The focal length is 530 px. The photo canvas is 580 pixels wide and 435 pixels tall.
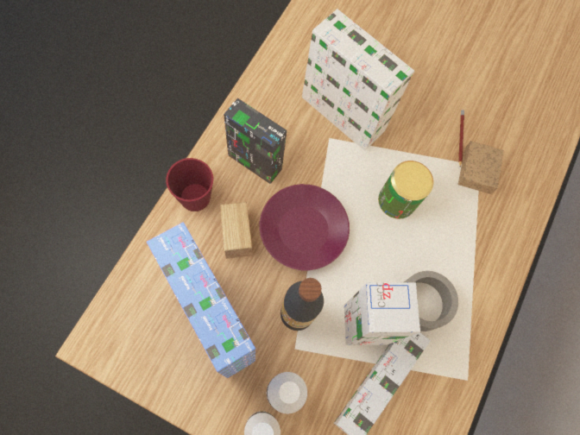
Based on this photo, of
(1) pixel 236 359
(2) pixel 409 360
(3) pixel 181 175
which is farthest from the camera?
(3) pixel 181 175

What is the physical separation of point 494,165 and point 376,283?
0.423m

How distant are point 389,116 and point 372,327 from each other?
1.398 ft

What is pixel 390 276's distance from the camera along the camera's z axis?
95.9 cm

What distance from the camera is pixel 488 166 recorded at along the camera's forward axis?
3.308 ft

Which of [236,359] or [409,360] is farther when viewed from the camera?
[409,360]

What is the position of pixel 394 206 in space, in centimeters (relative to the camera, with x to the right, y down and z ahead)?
(18.8, -1.9, 94.3)

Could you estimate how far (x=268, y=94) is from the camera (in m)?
1.063

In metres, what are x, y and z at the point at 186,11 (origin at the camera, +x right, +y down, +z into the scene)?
(-0.374, -0.746, 1.904)

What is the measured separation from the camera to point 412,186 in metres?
0.898

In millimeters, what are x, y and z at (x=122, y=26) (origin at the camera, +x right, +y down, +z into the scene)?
(-593, -679, 1866)

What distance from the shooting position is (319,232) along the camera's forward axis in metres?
0.972

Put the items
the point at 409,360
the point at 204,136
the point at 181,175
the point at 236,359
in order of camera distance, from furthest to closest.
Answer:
1. the point at 204,136
2. the point at 181,175
3. the point at 409,360
4. the point at 236,359

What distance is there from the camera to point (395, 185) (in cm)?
89.7

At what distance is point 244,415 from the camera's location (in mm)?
867

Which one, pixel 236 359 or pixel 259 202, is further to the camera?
pixel 259 202

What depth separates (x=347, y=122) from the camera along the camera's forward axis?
100.6 centimetres

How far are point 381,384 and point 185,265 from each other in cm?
40.4

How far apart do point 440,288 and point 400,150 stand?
285mm

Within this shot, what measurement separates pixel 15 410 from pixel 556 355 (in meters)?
1.428

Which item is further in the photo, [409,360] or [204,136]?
[204,136]

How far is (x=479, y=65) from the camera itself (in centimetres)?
111.9

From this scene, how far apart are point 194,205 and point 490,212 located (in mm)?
561
